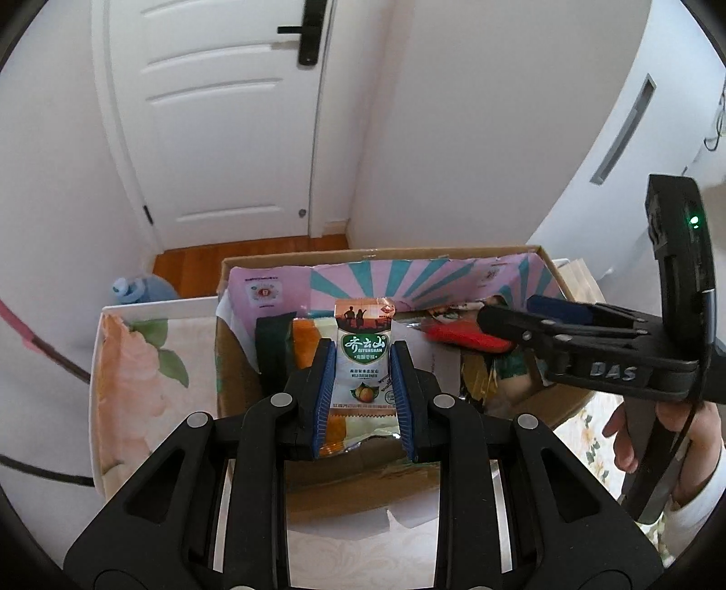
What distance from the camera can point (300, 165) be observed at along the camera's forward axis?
1.021 metres

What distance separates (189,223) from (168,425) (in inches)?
44.46

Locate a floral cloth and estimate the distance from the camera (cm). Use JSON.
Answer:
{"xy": [136, 363], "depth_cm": 20.9}

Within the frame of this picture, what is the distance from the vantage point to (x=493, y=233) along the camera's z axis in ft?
1.420

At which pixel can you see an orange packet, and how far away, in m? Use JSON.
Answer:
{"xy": [305, 344], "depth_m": 0.211}

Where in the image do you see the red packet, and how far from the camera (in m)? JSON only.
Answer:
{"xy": [463, 337], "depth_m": 0.192}

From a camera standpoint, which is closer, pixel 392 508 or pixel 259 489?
pixel 259 489

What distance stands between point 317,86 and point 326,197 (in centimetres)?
51.3

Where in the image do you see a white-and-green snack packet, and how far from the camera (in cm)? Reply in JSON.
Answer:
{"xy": [364, 363], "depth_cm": 12.0}

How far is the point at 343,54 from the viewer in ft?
2.259

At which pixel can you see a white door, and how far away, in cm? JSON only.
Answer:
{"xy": [218, 117], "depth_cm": 74.9}

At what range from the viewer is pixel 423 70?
20.97 inches

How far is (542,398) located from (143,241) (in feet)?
4.729

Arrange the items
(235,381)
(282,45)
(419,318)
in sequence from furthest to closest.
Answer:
(282,45), (419,318), (235,381)

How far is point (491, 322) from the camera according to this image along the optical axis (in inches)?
5.99

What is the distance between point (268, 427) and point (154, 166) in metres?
1.156

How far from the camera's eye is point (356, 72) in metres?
0.756

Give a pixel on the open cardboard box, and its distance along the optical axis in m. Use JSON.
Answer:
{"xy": [377, 254], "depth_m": 0.216}

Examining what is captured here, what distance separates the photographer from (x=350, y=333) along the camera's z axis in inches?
4.99

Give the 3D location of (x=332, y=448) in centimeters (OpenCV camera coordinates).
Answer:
(-2.4, 13.6, 19.0)

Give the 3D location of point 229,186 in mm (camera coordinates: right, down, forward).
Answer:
(-539, -363, 998)

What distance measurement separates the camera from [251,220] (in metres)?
1.176

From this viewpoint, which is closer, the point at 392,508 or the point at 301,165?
the point at 392,508
